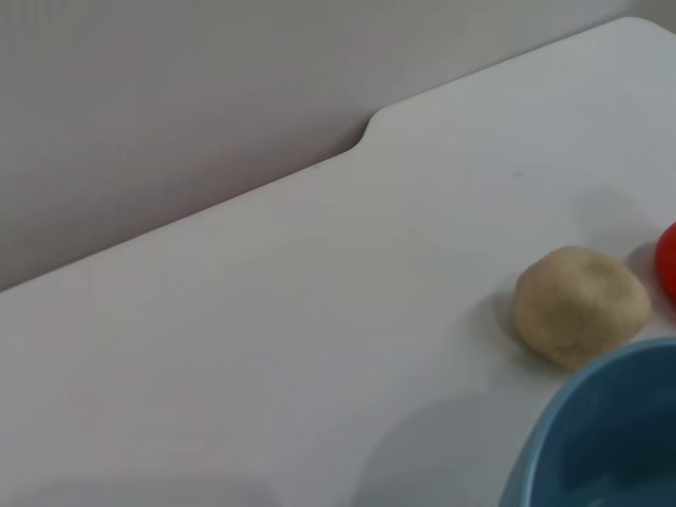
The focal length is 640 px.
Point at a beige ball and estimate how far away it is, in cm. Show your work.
Pixel: (580, 303)
Edges: (522, 341), (629, 270)
Span in the image = sqrt((629 - 522)^2 + (341 - 270)^2) = 128 px
Real span ≈ 6.1 cm
Distance from the camera = focal length * real span / span in the image = 640 * 6.1 / 128 = 30.5 cm
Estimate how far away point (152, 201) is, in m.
0.36
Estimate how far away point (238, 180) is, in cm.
39.8
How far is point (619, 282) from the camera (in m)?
0.31
